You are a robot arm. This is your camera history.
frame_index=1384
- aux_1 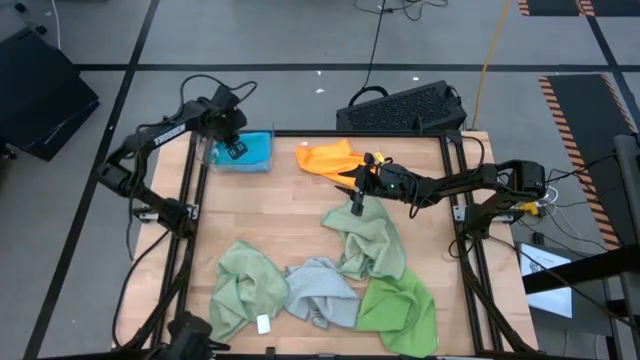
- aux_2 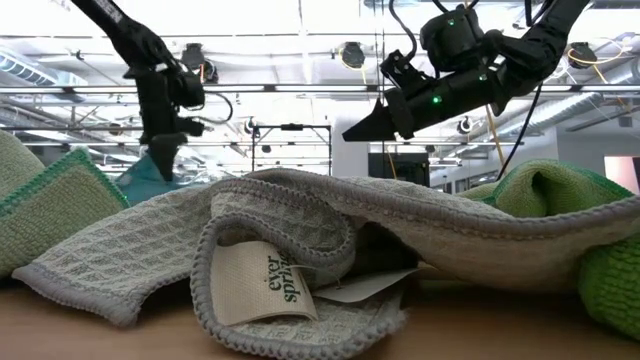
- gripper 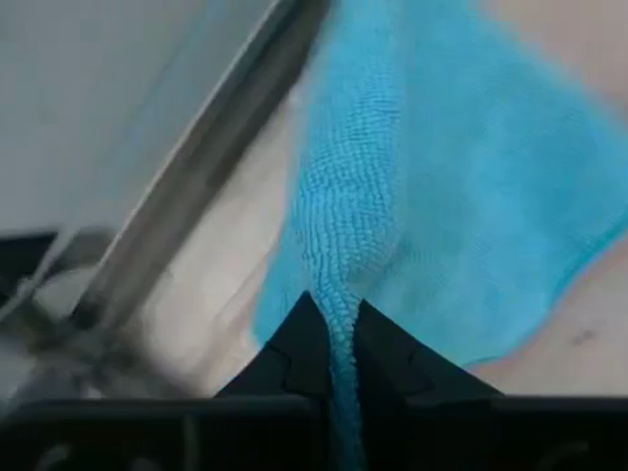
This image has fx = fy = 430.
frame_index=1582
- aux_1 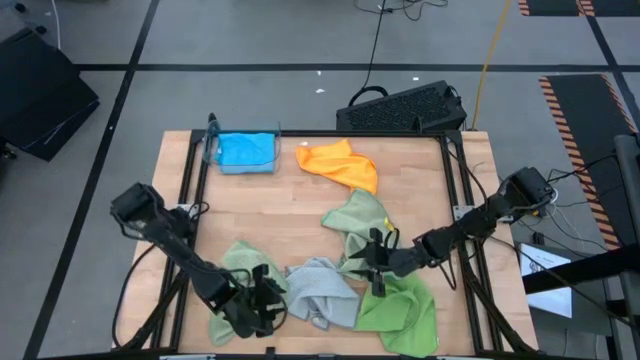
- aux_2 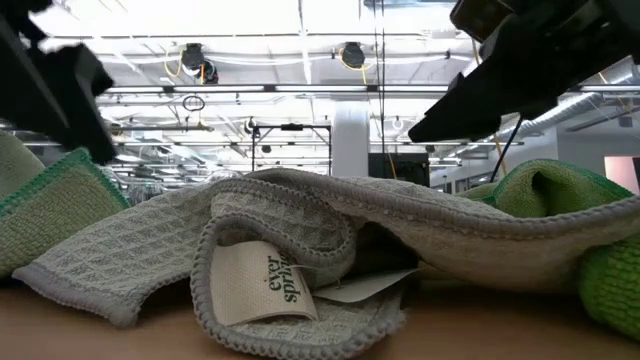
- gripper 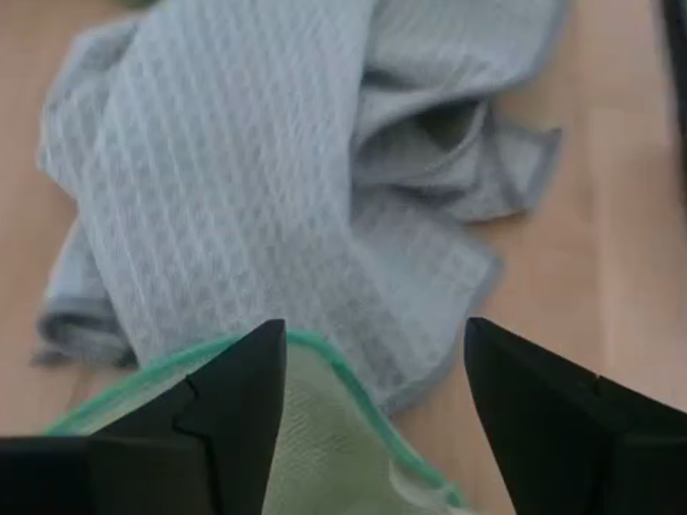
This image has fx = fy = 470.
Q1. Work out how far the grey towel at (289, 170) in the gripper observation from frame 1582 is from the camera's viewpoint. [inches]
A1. 5.9

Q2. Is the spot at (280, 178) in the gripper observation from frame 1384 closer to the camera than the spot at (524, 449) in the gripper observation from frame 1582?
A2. no

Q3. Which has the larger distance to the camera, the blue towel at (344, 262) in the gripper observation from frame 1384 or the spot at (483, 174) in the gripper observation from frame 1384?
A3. spot at (483, 174) in the gripper observation from frame 1384

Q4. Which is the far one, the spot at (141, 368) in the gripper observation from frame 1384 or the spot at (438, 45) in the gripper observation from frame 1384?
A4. spot at (141, 368) in the gripper observation from frame 1384

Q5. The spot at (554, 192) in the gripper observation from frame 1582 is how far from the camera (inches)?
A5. 7.9

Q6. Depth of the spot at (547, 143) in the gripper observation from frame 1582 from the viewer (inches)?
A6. 8.1

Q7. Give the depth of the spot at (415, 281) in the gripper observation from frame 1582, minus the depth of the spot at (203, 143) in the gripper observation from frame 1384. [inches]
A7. -1.1

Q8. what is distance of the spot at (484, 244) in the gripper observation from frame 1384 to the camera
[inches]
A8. 7.0

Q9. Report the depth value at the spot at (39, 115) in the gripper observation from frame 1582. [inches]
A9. 7.6

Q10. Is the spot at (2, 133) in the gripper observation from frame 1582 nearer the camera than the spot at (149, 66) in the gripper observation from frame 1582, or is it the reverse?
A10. spot at (149, 66) in the gripper observation from frame 1582

